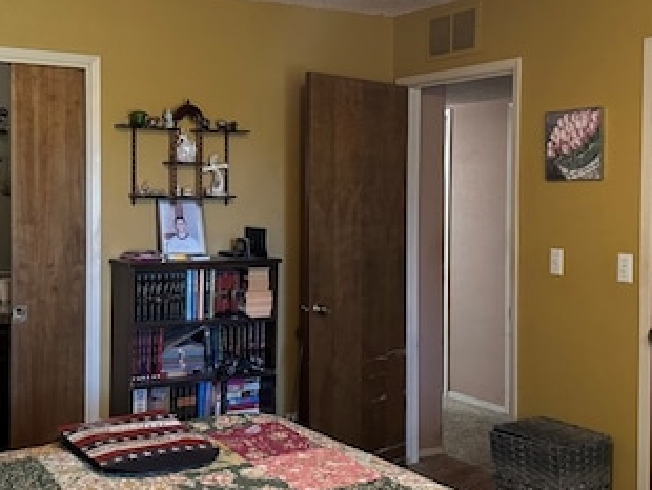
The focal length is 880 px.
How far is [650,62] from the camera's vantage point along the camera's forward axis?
354 centimetres

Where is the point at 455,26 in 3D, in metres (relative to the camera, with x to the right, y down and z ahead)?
(0.65, -1.11, 4.44)

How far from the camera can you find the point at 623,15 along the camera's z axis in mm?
3639

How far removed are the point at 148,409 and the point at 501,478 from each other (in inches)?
62.7

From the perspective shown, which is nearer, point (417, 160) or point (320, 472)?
point (320, 472)

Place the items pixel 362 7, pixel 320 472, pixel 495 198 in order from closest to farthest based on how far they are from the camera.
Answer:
pixel 320 472 < pixel 362 7 < pixel 495 198

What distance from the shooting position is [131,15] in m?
4.02

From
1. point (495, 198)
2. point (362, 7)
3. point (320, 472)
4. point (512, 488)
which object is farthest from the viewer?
point (495, 198)

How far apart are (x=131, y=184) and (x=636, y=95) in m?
2.24

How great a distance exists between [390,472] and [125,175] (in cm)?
216

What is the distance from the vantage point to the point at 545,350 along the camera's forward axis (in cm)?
404

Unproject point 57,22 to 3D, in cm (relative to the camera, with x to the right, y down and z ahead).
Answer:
(-120, -100, 383)

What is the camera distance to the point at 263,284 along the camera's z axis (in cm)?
421

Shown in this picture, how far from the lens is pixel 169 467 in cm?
241

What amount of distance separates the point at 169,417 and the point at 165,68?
1.92 metres

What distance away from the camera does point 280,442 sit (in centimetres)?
273

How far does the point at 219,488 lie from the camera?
7.49ft

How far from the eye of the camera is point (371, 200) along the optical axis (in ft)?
14.9

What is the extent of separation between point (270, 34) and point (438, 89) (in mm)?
1079

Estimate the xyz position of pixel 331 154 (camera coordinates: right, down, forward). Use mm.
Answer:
(23, -451, 4341)

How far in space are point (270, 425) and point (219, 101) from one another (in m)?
1.93

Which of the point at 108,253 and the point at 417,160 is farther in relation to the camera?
the point at 417,160

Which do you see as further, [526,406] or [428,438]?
[428,438]
